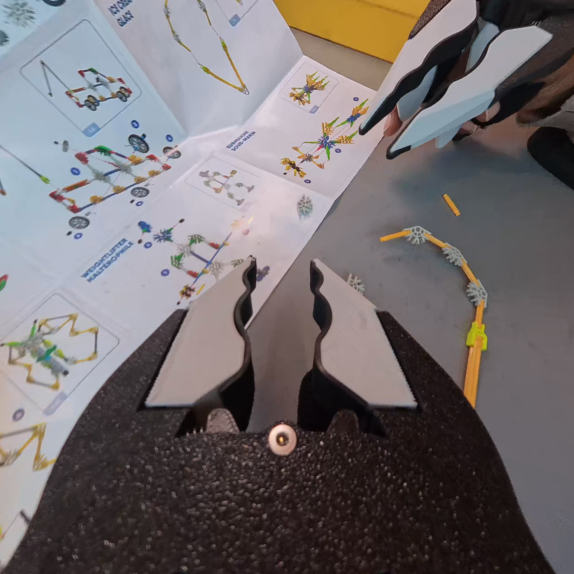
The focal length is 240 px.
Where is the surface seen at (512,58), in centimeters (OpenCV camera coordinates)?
(13.8, -14.0, 14.7)

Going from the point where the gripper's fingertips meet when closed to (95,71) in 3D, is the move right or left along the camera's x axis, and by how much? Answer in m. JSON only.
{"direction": "left", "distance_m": 0.161}

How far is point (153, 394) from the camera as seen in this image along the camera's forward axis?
65 millimetres

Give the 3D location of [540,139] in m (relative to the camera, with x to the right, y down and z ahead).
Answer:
(0.277, -0.161, 0.263)

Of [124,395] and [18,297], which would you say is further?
[18,297]

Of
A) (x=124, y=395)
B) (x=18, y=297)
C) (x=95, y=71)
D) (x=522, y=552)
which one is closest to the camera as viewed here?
(x=522, y=552)

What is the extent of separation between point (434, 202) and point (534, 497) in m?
0.225

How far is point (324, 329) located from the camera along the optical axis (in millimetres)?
97

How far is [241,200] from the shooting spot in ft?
0.759

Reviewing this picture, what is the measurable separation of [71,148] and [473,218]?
1.216 ft

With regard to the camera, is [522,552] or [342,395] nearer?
[522,552]

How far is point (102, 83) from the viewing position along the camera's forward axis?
8.20 inches

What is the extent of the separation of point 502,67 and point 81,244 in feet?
1.074

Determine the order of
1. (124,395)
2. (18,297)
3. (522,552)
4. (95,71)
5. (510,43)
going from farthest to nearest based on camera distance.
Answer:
(95,71) → (18,297) → (510,43) → (124,395) → (522,552)

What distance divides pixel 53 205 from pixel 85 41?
0.437 ft

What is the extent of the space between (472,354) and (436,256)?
0.084 meters

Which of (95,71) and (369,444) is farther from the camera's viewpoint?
(95,71)

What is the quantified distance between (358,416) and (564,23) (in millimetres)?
250

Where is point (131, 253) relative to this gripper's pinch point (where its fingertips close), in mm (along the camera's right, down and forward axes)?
(-130, -14, 49)

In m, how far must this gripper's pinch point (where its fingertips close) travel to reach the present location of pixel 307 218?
0.086

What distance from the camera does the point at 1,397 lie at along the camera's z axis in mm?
152

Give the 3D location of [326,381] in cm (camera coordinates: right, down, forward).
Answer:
(1.2, 2.8, 7.1)

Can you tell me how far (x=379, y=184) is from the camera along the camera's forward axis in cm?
24.4

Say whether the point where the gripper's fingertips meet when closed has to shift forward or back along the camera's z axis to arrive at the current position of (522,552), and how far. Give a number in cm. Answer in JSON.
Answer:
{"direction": "back", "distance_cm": 11.2}

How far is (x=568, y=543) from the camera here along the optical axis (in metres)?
0.128

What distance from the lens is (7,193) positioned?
198 mm

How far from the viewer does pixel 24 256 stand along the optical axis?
19.6 cm
